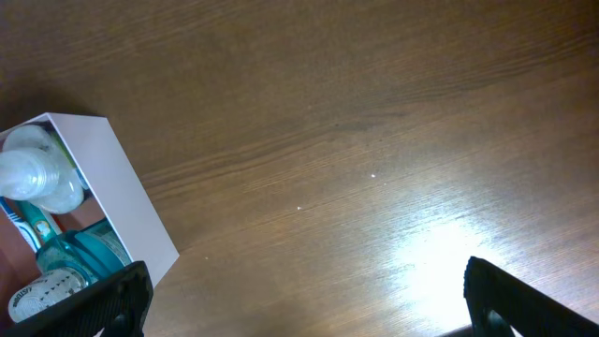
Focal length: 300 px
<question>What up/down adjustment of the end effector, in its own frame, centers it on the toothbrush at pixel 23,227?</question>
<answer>Down: 13.5 centimetres</answer>
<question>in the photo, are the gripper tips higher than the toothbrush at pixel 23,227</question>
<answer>No</answer>
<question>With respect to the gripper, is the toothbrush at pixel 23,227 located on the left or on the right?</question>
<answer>Left</answer>
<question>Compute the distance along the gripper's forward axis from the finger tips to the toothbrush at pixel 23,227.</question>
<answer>About 21.0 centimetres</answer>
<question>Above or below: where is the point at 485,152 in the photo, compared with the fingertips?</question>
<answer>Above</answer>
